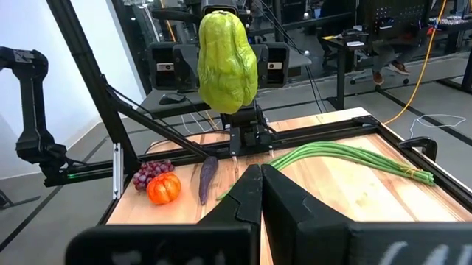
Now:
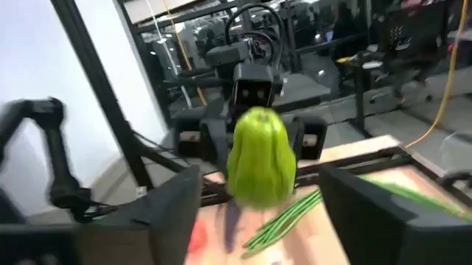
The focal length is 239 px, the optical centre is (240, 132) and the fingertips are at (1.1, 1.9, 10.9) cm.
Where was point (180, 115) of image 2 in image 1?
[153, 46]
